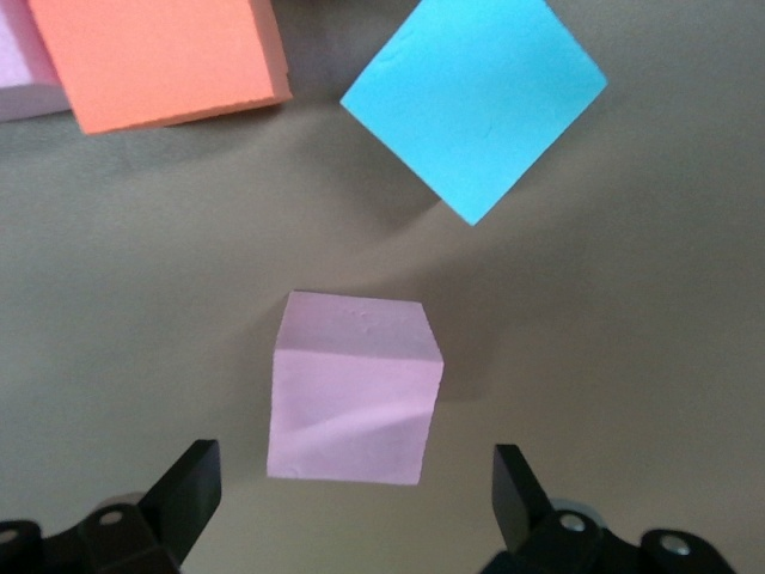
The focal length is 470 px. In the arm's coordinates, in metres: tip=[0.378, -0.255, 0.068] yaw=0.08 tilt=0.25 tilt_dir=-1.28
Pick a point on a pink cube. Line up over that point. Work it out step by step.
Pink cube: at (353, 390)
Where the gripper would land: (357, 434)
Offset right in the image: about 0.000 m
Offset up in the image: about 0.020 m
Image right, in the arm's axes = (cos(yaw), sin(yaw)) = (cos(0.08), sin(0.08)) = (0.997, 0.080)
Image up, in the arm's axes = (-sin(yaw), cos(yaw)) = (-0.080, 0.997)
Move = offset right * image right + offset up * image up = 0.000 * (0.997, 0.080) + 0.020 * (-0.080, 0.997) = (-0.002, 0.020) m
Target = tip + move = (0.378, -0.255) + (-0.002, 0.020) = (0.376, -0.235) m
Distance to move = sqrt((-0.002)^2 + 0.020^2) = 0.02010 m
Already lined up (within 0.02 m)? 0.02010 >= 0.02, so no
